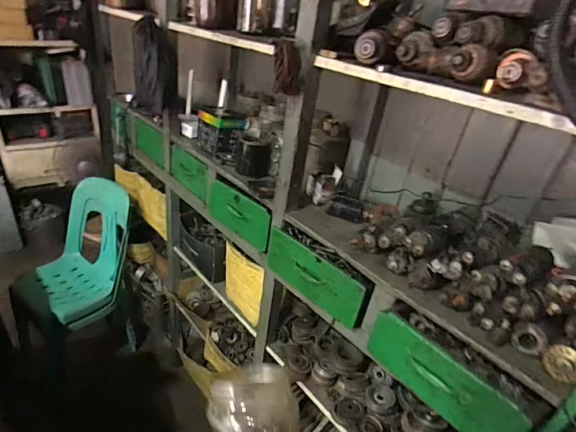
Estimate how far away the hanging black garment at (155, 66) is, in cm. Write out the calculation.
Opposite edges: (153, 16), (155, 117)
True size ≈ 29.8 cm
Size in pixels = √((155 − 153)² + (117 − 16)²) = 101 px
Focal length ≈ 390 px
Depth = focal length × true size ÷ size in pixels = 390 × 29.8 ÷ 101 = 115.1 cm
